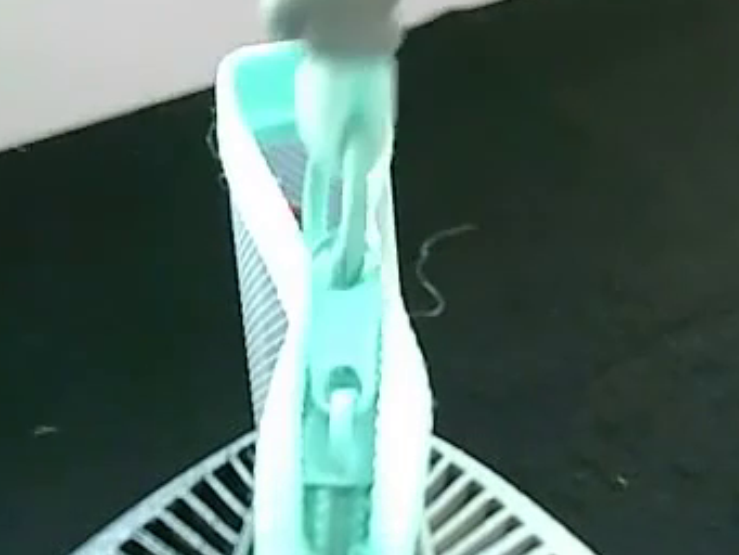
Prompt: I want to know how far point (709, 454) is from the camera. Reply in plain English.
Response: Point (709, 454) has a depth from the camera of 39 centimeters.

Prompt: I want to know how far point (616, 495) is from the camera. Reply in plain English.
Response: Point (616, 495) has a depth from the camera of 37 centimeters.

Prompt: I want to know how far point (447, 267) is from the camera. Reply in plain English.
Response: Point (447, 267) has a depth from the camera of 48 centimeters.

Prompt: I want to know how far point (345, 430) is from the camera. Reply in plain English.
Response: Point (345, 430) has a depth from the camera of 11 centimeters.

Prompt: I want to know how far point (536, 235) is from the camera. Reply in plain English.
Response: Point (536, 235) has a depth from the camera of 49 centimeters.

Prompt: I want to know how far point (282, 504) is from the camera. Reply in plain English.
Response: Point (282, 504) has a depth from the camera of 11 centimeters.

